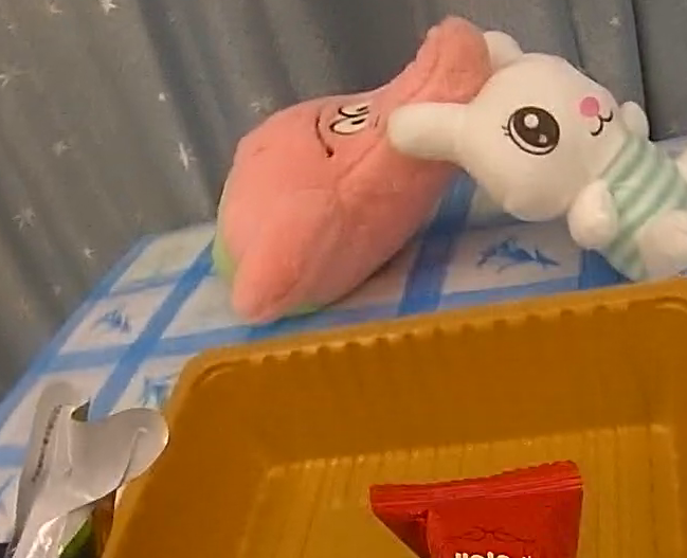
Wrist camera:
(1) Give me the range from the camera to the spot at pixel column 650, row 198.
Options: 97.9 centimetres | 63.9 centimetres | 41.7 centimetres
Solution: 41.7 centimetres
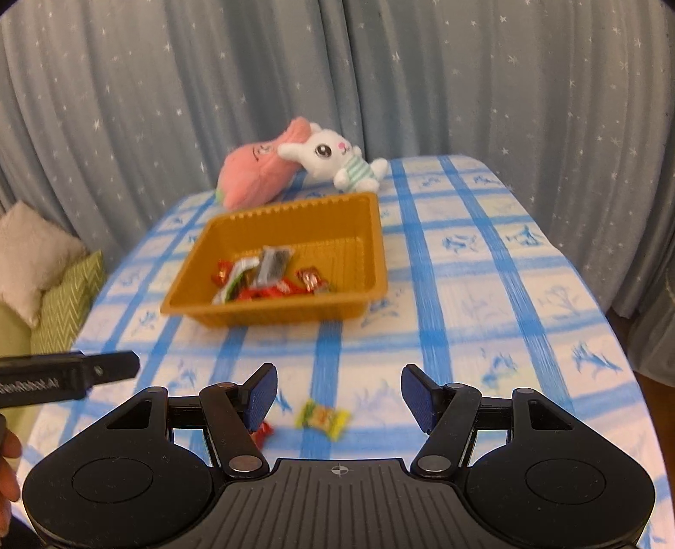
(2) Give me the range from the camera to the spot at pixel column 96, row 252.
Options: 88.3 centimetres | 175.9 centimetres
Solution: 88.3 centimetres
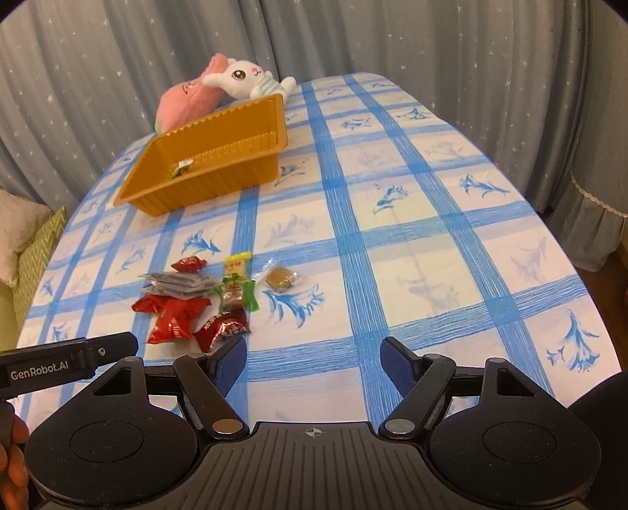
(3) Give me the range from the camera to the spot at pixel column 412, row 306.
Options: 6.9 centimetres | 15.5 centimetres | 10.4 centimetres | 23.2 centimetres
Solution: 23.2 centimetres
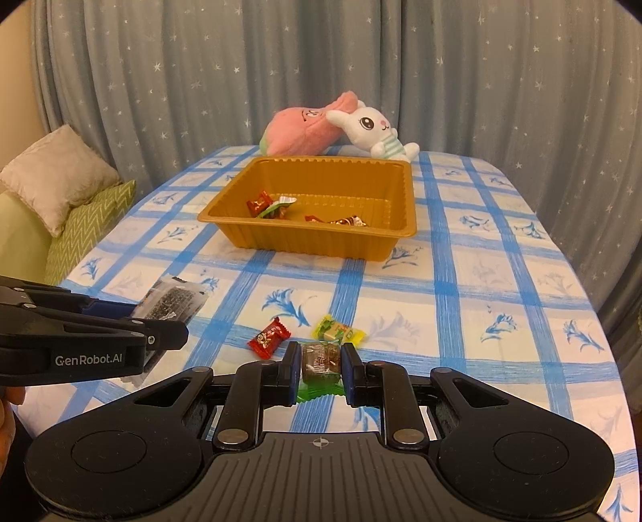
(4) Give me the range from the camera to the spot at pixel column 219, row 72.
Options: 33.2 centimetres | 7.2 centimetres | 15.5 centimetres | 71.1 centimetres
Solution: 71.1 centimetres
